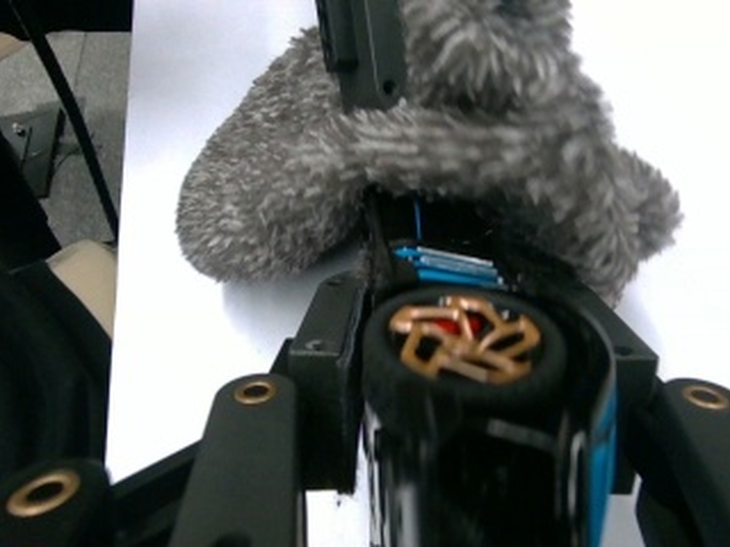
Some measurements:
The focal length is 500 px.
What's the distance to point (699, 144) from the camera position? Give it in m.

0.214

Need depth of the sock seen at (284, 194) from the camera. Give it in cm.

14.1

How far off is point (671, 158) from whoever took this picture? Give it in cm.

21.1

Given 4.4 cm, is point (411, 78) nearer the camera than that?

no

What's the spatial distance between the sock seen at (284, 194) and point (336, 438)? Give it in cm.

8.2

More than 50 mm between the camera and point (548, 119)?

yes

